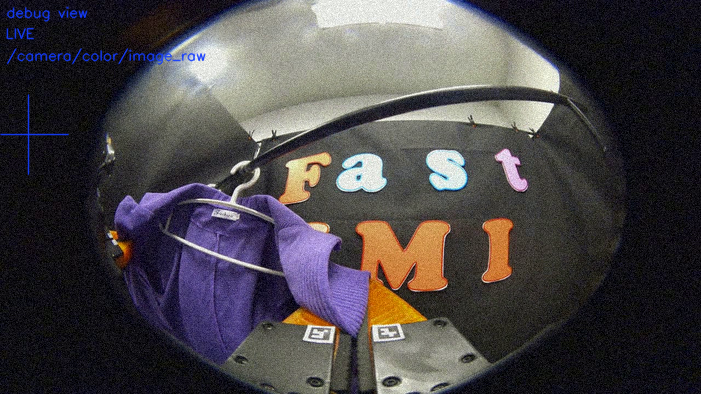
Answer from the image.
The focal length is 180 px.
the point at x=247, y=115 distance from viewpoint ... 81.7 in
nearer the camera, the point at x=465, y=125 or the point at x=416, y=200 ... the point at x=416, y=200
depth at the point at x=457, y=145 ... 29.4 in
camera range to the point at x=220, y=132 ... 32.4 in
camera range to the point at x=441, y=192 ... 26.0 in
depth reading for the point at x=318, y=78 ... 61.7 in
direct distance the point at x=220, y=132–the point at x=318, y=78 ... 56.5 in
